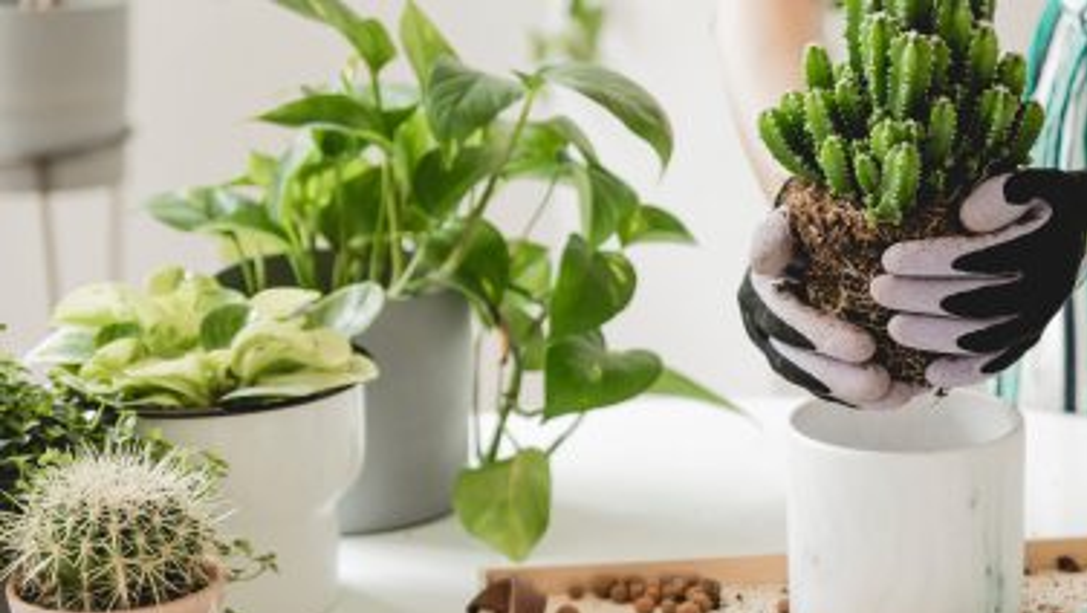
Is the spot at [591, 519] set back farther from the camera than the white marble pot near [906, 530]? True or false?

true

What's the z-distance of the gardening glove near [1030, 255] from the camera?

About 172 cm from the camera.

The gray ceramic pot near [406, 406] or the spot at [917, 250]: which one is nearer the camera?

The nearer one is the spot at [917, 250].

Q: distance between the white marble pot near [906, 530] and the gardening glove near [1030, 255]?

~17 cm

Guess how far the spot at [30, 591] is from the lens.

The camera is 160 cm from the spot at [30, 591].

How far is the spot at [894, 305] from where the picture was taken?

The camera is 168 cm from the spot at [894, 305].

